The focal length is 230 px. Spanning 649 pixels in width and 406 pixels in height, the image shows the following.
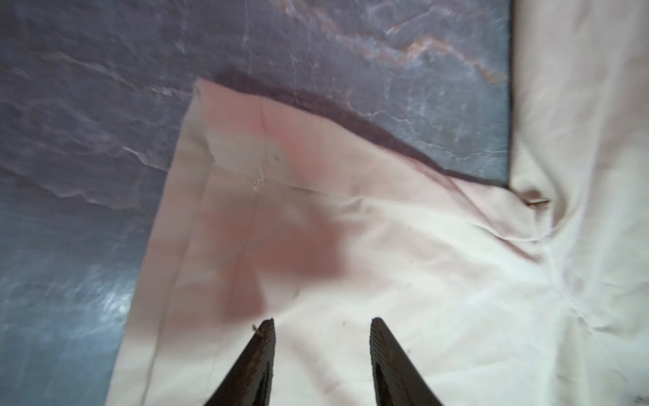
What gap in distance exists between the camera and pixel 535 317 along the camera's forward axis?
0.579ft

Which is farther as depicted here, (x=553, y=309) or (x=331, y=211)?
(x=553, y=309)

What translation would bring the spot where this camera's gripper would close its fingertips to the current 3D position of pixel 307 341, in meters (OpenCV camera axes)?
(-0.007, 0.019, 0.028)

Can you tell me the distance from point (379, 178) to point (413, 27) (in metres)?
0.08

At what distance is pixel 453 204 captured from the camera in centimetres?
13.5

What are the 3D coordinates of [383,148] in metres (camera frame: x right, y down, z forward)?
(0.033, -0.027, 0.124)

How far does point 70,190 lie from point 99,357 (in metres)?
0.06

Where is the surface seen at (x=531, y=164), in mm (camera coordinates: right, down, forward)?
(141, -23, 153)

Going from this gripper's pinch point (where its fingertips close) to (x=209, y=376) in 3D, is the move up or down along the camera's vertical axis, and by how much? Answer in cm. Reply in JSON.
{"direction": "down", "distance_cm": 2.6}

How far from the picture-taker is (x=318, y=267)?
0.391 feet

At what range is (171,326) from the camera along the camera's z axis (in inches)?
3.89

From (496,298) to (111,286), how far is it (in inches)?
8.55

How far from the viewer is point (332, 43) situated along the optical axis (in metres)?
0.11

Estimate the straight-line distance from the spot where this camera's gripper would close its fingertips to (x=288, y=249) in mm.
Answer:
38

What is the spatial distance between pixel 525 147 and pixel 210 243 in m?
0.20

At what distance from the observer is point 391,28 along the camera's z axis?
0.389 ft

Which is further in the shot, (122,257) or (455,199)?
(455,199)

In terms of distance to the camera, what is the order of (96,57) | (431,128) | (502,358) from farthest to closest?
(502,358), (431,128), (96,57)

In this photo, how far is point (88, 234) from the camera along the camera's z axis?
0.281 ft

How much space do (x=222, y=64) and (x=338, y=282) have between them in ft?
0.36

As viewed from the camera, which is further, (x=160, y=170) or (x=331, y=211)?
(x=331, y=211)

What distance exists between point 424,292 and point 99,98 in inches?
6.83

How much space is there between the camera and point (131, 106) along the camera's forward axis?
8.6 cm

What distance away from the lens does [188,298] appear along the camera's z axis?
10.0cm

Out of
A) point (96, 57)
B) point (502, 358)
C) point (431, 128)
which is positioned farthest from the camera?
point (502, 358)

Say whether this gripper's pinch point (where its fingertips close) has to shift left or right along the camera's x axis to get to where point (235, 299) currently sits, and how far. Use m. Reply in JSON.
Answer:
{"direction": "left", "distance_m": 0.040}

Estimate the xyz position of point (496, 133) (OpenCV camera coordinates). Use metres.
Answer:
(0.116, -0.042, 0.151)
